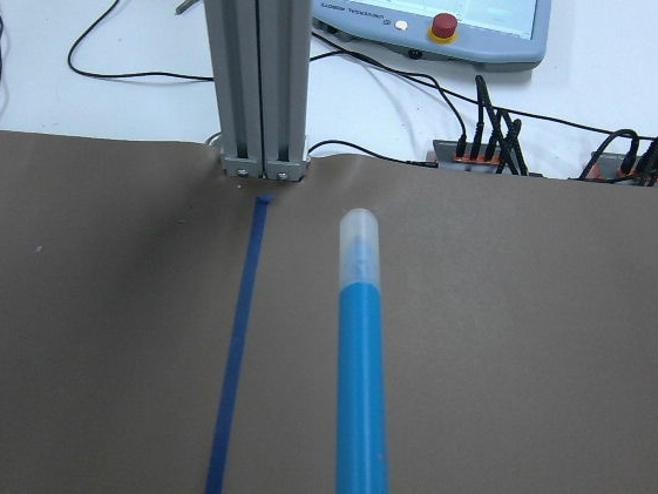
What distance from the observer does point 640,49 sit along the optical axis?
0.718m

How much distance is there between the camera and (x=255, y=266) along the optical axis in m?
0.408

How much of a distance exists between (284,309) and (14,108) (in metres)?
0.437

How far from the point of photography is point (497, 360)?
0.384 meters

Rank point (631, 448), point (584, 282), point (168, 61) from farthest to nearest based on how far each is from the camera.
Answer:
1. point (168, 61)
2. point (584, 282)
3. point (631, 448)

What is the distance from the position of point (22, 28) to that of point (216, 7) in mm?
498

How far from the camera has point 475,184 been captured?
45.9cm

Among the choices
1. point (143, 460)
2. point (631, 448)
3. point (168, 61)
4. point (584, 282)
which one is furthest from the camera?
point (168, 61)

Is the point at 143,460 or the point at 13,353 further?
the point at 13,353

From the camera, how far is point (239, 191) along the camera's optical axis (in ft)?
1.434

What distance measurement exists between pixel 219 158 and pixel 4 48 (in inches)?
15.86

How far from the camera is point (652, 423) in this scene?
1.211ft

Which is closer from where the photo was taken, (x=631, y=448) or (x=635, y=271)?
(x=631, y=448)

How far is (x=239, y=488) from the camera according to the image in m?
0.331

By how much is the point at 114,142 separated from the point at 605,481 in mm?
445

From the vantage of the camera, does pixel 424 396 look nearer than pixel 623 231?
Yes

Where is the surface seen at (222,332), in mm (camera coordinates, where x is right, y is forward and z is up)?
(-76, 381, -61)

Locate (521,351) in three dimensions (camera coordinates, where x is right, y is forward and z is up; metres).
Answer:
(0.137, 0.389, -0.074)

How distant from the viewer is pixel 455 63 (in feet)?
2.218

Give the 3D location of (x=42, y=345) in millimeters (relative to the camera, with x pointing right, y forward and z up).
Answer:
(-197, 367, -68)

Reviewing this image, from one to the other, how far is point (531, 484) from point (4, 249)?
406 millimetres

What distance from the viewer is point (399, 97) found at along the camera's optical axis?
2.127ft

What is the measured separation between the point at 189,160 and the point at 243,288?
4.96 inches
